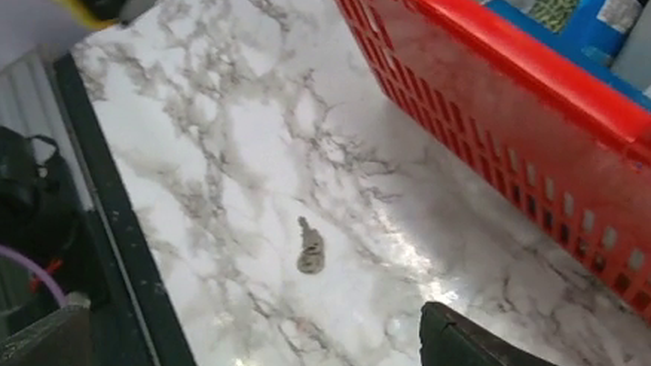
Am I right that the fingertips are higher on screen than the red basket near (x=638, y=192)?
No.
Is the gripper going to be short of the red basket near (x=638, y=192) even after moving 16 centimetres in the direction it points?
No.
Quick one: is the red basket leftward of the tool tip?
No.
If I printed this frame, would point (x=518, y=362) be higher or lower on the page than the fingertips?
Lower.
